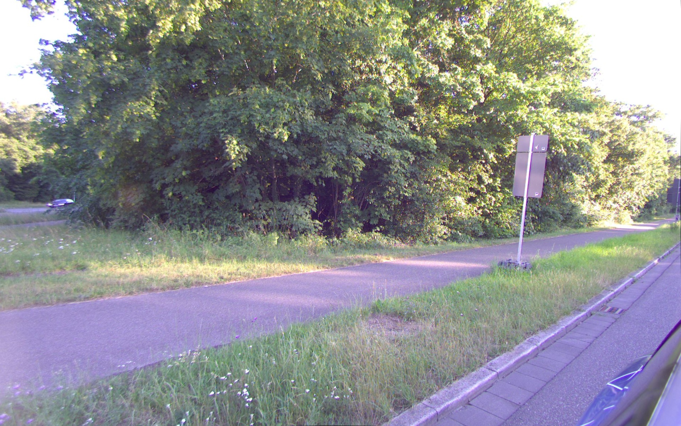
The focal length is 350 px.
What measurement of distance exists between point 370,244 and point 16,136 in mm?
86519

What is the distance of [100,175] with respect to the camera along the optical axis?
32.3 feet

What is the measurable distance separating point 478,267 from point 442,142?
624cm

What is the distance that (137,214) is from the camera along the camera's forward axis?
1093cm

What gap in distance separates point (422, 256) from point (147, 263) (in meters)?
6.57

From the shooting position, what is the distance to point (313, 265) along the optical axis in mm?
7579

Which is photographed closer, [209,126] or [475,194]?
[209,126]

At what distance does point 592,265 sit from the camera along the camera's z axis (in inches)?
326

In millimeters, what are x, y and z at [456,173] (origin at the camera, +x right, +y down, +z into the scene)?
(4452, -1265, 13026)

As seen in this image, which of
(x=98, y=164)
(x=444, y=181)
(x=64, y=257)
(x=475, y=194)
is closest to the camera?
(x=64, y=257)

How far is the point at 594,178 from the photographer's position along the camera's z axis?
25.0m

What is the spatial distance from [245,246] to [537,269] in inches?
265

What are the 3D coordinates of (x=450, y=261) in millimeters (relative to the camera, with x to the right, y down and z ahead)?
(2897, 1288, 8929)

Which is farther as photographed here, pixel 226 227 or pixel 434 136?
pixel 434 136

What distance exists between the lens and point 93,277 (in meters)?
5.71

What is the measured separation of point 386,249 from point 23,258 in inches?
329

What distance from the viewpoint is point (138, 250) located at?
27.2 feet

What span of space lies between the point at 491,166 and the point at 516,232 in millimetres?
3644

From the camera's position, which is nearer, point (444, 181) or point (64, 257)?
point (64, 257)

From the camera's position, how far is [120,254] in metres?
7.65

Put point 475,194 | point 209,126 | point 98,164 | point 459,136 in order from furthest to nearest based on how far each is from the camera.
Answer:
point 475,194, point 459,136, point 98,164, point 209,126

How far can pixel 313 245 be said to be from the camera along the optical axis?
9.67 metres

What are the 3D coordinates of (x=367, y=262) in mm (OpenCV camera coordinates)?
(759, 1225, 8431)
